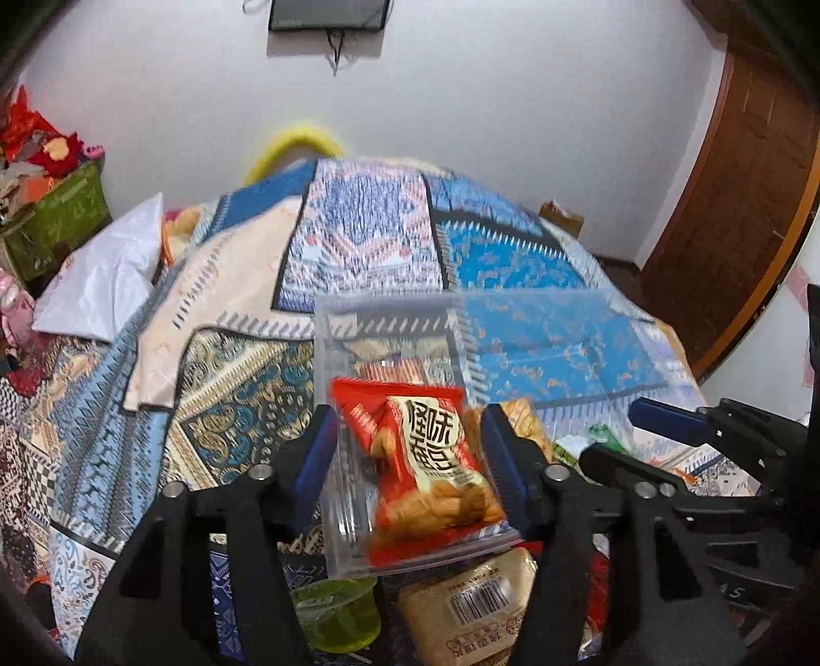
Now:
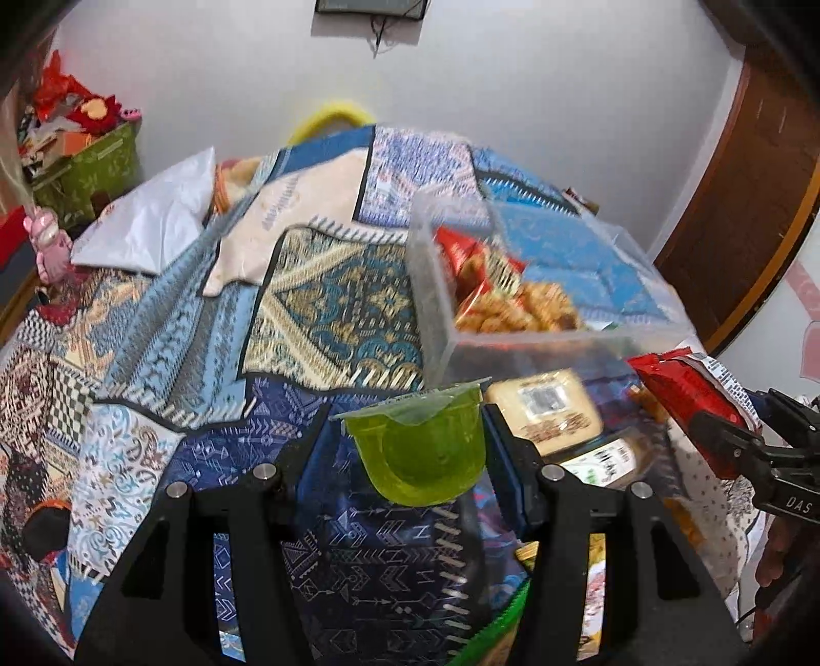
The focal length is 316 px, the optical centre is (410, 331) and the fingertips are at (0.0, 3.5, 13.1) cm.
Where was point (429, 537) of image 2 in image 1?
out of view
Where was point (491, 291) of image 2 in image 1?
[407, 489]
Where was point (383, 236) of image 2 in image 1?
[308, 328]
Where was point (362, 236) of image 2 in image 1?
[281, 332]
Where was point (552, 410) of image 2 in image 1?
[490, 611]
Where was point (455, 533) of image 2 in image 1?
out of view
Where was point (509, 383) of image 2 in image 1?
[432, 589]
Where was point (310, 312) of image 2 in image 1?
[221, 446]
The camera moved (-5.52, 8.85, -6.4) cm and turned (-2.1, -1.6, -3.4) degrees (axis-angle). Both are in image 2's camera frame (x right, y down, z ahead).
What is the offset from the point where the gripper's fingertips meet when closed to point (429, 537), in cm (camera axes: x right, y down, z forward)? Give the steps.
Same point in image 1: out of view, so can't triangulate
Depth by eye: about 14.7 cm
Right of the camera: about 1.0 cm
Down from the camera: about 11.4 cm
From the fingertips = (right, down, depth) - fingertips = (1.0, 11.4, 14.7) - (0.0, 3.5, 13.1) = (1.0, 7.9, 1.6) cm
Would the fingertips close on that exact spot? no
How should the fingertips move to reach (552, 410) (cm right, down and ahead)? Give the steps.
Same point in image 1: (490, 611)
Lens distortion: too large to triangulate
Depth by eye: about 17.8 cm
Right of the camera: about 8.8 cm
Down from the camera: about 4.9 cm
From the fingertips = (right, down, depth) - fingertips = (8.8, 4.9, 17.8) - (0.0, 3.5, 13.1) = (8.8, 1.4, 4.7) cm
Would the fingertips close on that exact spot? no
